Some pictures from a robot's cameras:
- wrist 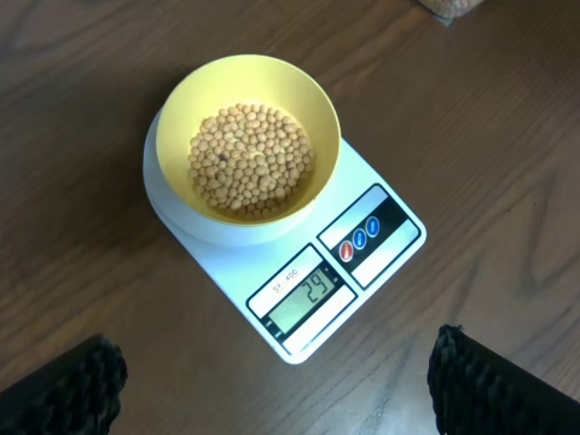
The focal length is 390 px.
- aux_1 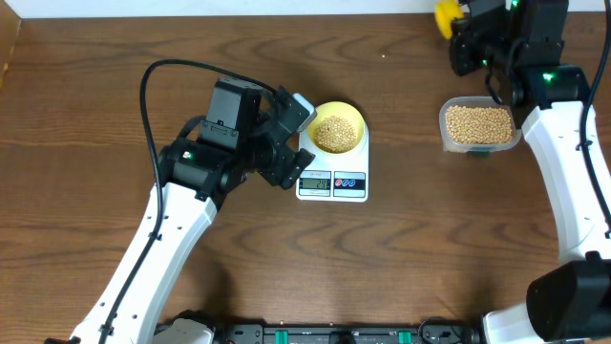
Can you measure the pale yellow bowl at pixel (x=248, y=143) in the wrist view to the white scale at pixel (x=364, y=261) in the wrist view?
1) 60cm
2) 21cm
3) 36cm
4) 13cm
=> 4) 13cm
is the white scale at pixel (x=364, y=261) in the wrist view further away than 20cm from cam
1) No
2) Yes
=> 2) Yes
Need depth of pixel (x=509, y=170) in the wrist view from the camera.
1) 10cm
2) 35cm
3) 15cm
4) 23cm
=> 2) 35cm
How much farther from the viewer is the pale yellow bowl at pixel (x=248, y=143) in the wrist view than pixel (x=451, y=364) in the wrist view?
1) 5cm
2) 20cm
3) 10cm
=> 2) 20cm
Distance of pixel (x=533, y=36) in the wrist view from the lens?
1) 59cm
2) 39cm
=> 2) 39cm
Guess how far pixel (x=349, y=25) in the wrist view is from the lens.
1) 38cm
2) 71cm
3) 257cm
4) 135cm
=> 1) 38cm
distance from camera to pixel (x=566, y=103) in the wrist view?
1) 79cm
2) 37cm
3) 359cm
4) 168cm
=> 2) 37cm
